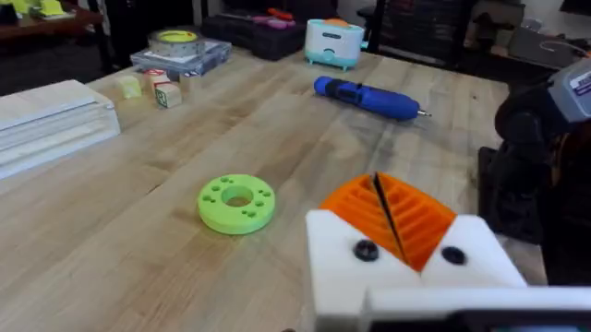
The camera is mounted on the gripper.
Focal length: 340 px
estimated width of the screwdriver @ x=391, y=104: 4 cm.
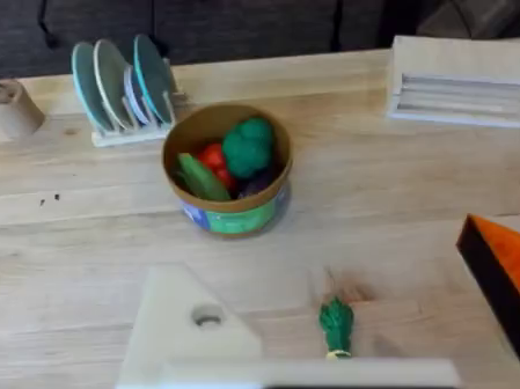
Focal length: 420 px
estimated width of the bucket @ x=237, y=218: 13 cm.
